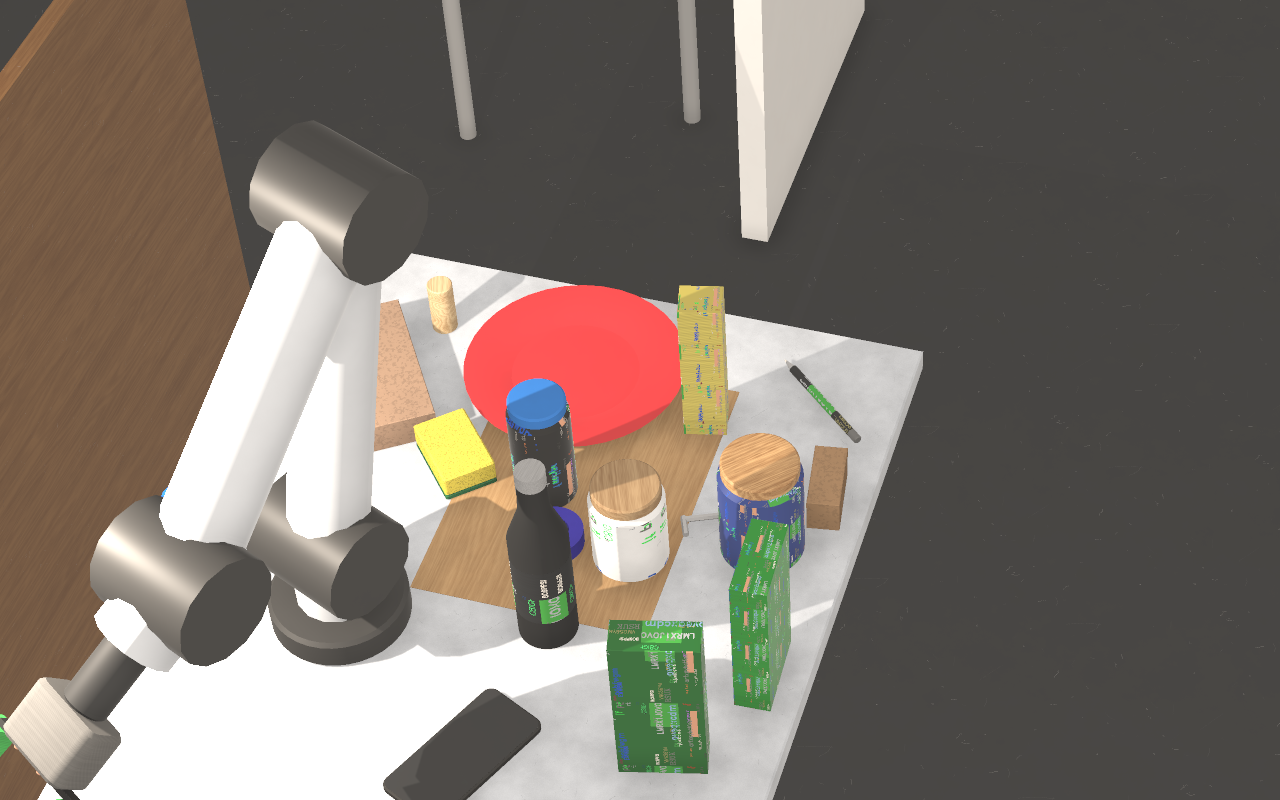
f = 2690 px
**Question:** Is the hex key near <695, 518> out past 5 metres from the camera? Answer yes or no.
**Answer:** No.

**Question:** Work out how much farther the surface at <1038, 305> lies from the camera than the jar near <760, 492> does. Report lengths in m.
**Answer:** About 1.60 metres.

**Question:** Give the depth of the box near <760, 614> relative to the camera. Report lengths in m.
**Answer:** About 2.47 metres.

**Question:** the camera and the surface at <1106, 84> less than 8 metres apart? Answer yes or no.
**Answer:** Yes.

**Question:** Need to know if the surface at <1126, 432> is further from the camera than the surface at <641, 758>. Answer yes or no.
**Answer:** Yes.

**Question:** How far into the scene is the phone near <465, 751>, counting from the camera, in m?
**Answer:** About 2.56 metres.

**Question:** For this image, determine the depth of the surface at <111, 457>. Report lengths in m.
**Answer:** About 2.92 metres.

